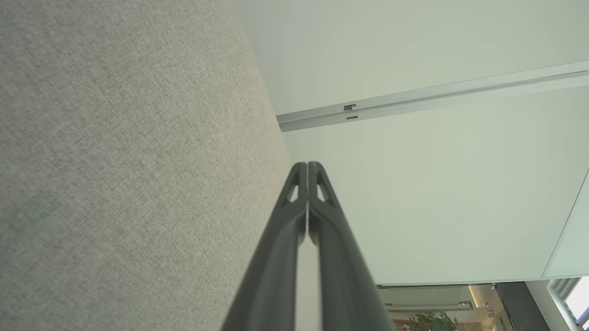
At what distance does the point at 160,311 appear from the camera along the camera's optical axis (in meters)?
0.174

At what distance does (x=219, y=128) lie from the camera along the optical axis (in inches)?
10.18

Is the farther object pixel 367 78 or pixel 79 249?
pixel 367 78

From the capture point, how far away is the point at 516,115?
27.14 inches

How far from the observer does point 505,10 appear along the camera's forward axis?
1.731ft

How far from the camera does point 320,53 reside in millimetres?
665

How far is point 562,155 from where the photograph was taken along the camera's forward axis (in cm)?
73.2

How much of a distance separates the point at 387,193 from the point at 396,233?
0.236 m

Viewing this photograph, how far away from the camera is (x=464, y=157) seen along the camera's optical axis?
0.801 m

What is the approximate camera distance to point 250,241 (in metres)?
0.293

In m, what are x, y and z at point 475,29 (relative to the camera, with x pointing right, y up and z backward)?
(0.434, 0.327, -0.568)

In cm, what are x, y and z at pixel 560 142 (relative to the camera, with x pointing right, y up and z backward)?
(80.7, 6.8, -70.9)

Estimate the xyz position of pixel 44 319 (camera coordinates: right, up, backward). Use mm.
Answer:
(-119, -73, -115)

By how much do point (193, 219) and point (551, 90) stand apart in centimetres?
91.8

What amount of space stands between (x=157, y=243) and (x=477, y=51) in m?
0.779

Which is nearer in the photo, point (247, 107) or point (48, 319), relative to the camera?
point (48, 319)

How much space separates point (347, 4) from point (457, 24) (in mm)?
268

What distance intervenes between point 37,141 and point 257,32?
2.092 feet

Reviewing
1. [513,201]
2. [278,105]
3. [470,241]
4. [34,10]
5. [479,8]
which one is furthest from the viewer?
[470,241]

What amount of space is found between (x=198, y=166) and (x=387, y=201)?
876 millimetres

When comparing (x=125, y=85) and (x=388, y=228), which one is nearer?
(x=125, y=85)

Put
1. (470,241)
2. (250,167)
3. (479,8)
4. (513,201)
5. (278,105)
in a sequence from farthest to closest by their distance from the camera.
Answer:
(470,241) > (513,201) > (278,105) > (479,8) > (250,167)

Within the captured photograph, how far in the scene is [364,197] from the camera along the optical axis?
972 millimetres
